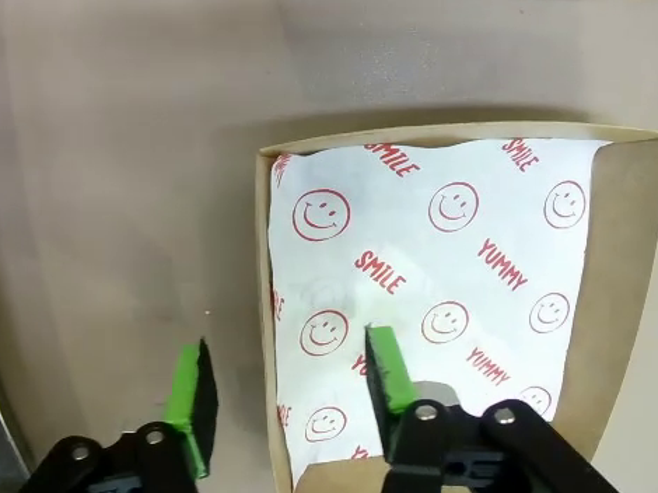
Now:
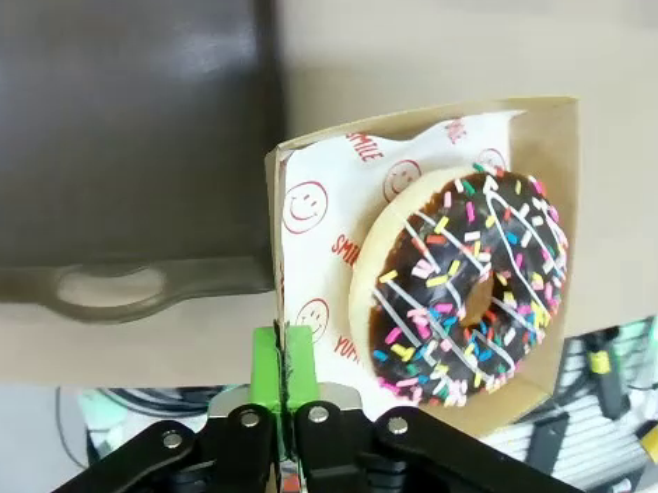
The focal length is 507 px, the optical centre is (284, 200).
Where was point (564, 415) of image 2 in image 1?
out of view
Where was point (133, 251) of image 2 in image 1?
out of view
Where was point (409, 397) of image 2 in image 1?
out of view
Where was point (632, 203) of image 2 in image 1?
out of view
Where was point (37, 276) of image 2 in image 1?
out of view
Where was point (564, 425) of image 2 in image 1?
out of view
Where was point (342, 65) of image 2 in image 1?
[76, 231]
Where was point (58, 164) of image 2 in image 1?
out of view
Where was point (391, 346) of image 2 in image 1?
out of view
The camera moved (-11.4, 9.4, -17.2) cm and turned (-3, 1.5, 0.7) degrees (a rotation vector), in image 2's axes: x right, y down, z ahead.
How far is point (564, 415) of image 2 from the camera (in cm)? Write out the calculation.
In image 1: out of view, so can't triangulate
Depth by eye ≈ 65.9 cm
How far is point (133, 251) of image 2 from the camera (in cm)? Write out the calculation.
In image 1: out of view, so can't triangulate
Depth by eye ≈ 36.4 cm
